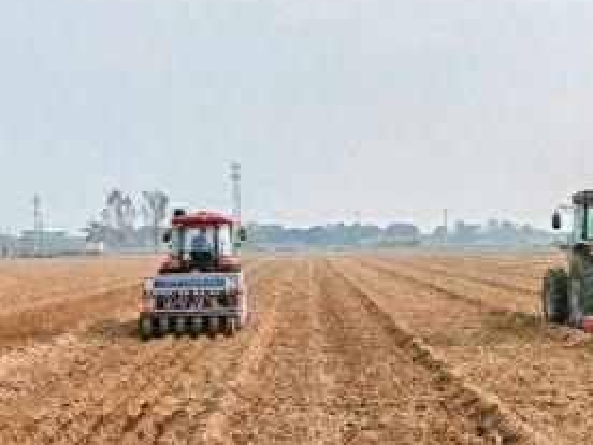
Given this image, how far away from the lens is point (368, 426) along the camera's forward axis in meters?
9.94

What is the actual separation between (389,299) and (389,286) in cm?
702

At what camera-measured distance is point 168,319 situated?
59.1 ft

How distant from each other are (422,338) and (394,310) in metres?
6.42

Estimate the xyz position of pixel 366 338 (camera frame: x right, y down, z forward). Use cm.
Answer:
(123, 205, 1781)

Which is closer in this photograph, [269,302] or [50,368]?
[50,368]

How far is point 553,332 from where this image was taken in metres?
17.8

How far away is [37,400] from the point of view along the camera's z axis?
11.8 m

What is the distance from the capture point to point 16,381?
524 inches

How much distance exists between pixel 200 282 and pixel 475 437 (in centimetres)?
944

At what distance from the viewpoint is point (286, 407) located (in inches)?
436

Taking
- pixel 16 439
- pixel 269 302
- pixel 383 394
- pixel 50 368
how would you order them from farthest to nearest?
pixel 269 302
pixel 50 368
pixel 383 394
pixel 16 439

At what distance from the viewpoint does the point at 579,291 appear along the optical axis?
670 inches

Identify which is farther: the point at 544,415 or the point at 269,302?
the point at 269,302

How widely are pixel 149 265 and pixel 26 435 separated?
62.7 m

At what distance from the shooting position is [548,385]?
39.2 feet

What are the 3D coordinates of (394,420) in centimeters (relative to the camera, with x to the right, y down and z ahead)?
(99, 200, 1024)

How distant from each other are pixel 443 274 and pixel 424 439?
1412 inches

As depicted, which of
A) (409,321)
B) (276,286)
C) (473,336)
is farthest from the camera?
(276,286)

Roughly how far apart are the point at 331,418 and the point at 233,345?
6.50m

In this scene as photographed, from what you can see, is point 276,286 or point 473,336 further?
point 276,286

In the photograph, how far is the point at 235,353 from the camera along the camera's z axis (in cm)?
1557

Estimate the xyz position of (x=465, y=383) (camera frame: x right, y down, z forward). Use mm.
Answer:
(2010, 1919, 12026)
